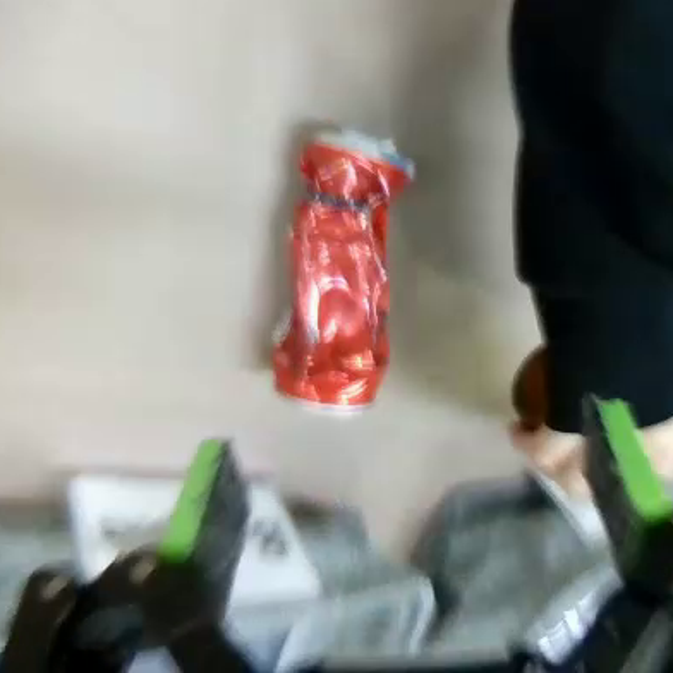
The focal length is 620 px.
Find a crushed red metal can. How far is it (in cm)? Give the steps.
Position in the image: (330, 359)
Endpoints: (323, 408), (361, 134)
Apparent size = sqrt((361 - 323)^2 + (408 - 134)^2) = 277 px
Actual size ≈ 12.6 cm
Depth = focal length * actual size / apparent size = 620 * 12.6 / 277 = 28.2 cm
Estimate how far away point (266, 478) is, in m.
0.332
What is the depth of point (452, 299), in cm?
38.3
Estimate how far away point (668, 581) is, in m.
0.080
